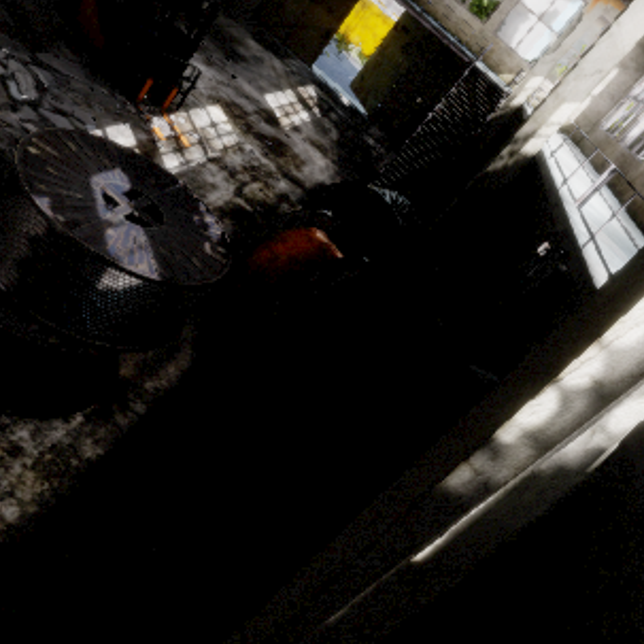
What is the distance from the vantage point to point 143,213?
641 centimetres

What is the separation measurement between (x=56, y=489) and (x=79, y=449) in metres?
0.51

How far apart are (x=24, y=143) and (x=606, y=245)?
5.87 meters

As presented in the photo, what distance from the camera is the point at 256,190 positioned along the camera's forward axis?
43.5 feet

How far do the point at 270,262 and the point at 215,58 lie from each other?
12.0 m

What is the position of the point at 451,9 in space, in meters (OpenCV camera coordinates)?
(4.07, -9.65, 20.25)

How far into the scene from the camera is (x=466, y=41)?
67.2 ft

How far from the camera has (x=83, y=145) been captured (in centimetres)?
658

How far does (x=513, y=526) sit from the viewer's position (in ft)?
10.8

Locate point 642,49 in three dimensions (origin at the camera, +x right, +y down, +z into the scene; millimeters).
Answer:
(10712, -9057, 21446)

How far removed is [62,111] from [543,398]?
32.3 feet

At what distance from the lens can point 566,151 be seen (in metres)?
15.8

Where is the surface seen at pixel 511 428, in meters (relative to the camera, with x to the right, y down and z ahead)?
(0.88, 0.48, 3.09)

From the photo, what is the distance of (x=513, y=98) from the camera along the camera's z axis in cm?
1992

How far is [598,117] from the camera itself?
22569 mm

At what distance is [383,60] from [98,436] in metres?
22.2

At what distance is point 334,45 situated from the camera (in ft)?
114
